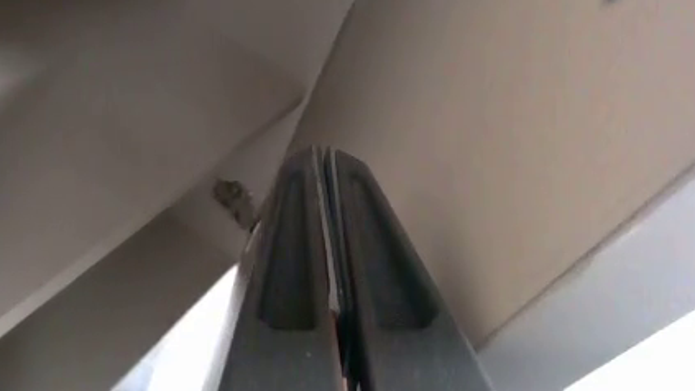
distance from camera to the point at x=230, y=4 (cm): 49.0
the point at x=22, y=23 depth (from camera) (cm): 41.8
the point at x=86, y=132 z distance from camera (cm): 37.5
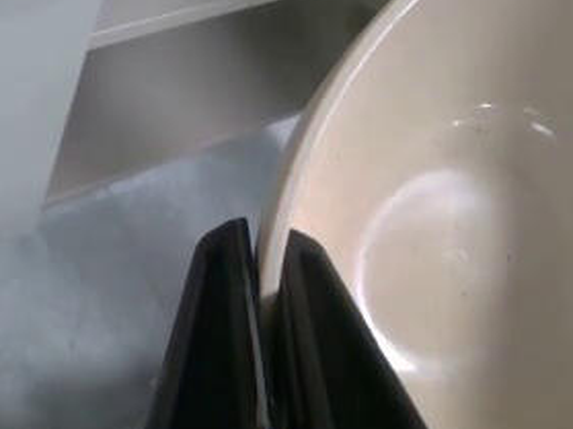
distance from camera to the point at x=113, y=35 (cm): 42.2
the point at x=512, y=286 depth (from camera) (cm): 17.2
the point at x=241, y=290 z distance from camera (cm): 9.6
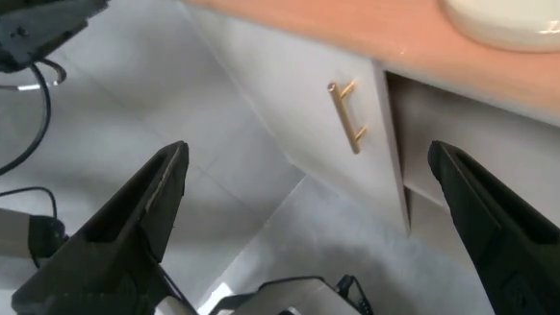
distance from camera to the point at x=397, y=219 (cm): 74.5
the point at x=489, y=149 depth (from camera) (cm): 57.4
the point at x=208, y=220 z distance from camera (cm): 95.0
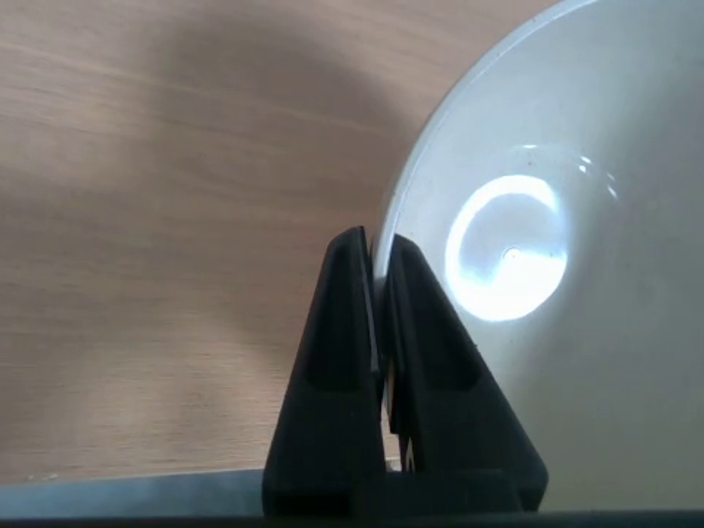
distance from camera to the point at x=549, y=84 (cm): 13.0
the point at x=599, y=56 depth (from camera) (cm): 12.5
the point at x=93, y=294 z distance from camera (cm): 13.9
